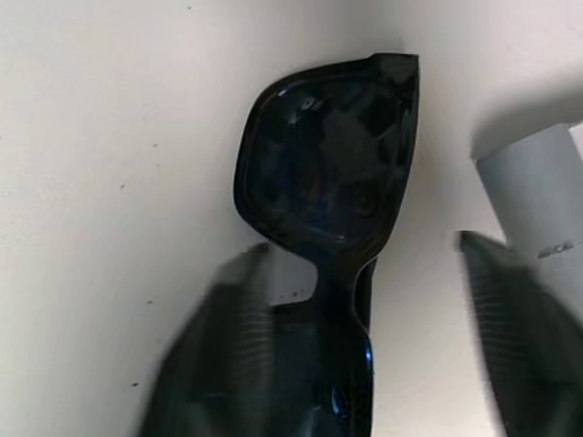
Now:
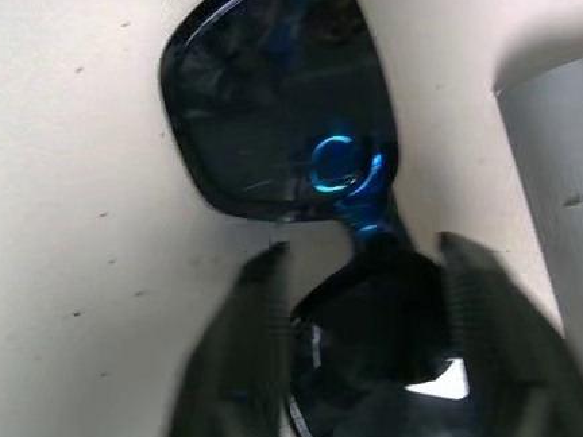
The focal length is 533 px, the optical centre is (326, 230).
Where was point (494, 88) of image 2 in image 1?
[472, 155]
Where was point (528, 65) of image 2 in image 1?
[501, 131]
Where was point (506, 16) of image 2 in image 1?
[477, 91]
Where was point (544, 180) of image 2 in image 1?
[521, 233]
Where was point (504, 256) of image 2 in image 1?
hidden
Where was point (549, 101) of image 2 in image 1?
[517, 166]
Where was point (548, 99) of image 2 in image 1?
[516, 164]
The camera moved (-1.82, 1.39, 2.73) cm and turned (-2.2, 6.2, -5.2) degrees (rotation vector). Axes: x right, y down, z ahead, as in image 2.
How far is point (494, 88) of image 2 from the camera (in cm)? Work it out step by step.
Match in image 1: (472, 155)
Lens distortion: small
Without the rotation = (472, 155) rotated by (2.2, -6.2, 5.2) degrees = (419, 147)
Parallax in x = 419 - 494 = -75 px
Pixels from centre = 419 - 326 = 93 px
Depth = (focal length * move right - pixels from centre * move ahead) / parallax = (533 * (-1.82) - 93 * 2.73) / (-75) = (-970.06 - 253.89) / (-75) = -1223.95 / (-75) = 16.3 cm
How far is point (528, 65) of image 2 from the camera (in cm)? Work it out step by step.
Match in image 1: (501, 131)
Lens distortion: small
Without the rotation = (501, 131) rotated by (2.2, -6.2, 5.2) degrees = (449, 126)
Parallax in x = 449 - 528 = -79 px
Pixels from centre = 449 - 326 = 123 px
Depth = (focal length * move right - pixels from centre * move ahead) / parallax = (533 * (-1.82) - 123 * 2.73) / (-79) = (-970.06 - 335.79) / (-79) = -1305.85 / (-79) = 16.5 cm
